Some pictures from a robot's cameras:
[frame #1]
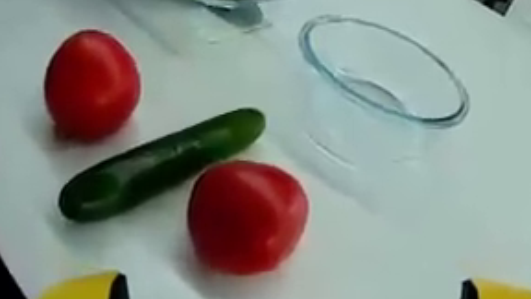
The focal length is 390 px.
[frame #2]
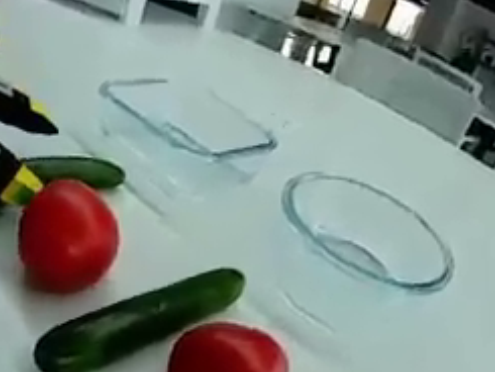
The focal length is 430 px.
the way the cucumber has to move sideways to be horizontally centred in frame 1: right.
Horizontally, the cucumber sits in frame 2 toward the left.
